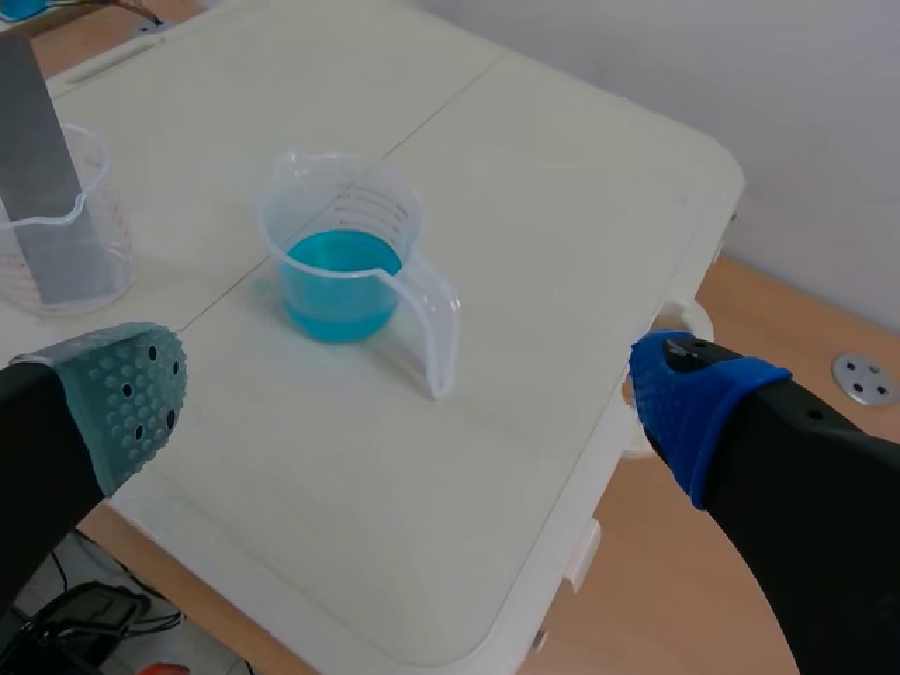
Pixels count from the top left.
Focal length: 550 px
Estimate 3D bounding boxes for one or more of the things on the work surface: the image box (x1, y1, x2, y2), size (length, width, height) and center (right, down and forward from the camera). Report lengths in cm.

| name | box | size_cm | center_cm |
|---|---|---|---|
| clear plastic measuring cup | [257, 150, 460, 398] | [13.5, 8.9, 8.4] | [-5.6, -3.2, 33.6] |

